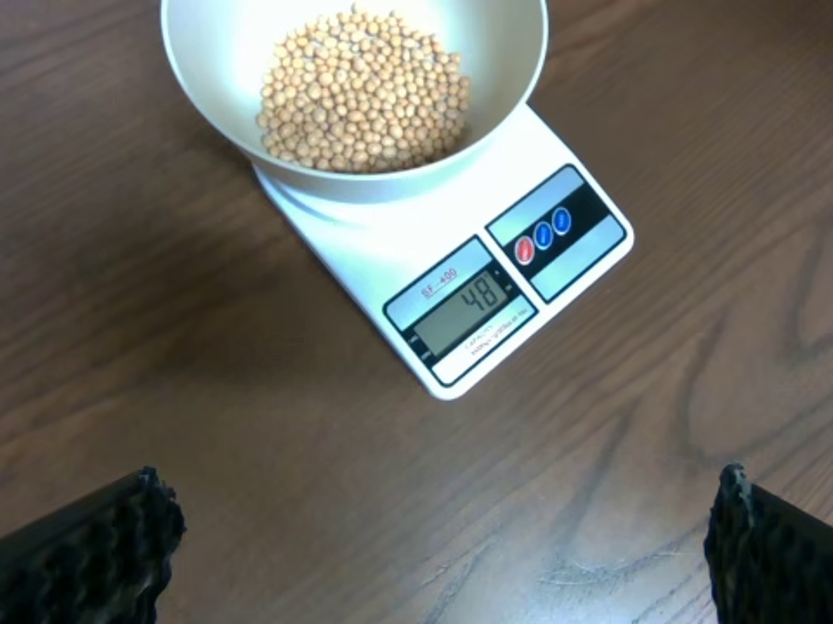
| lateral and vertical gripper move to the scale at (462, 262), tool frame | 0.8 centimeters to the right / 3.7 centimeters down |
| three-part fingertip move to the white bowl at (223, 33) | 10.8 centimeters to the left / 7.5 centimeters up / 23.0 centimeters forward |
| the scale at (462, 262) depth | 30.4 centimeters |
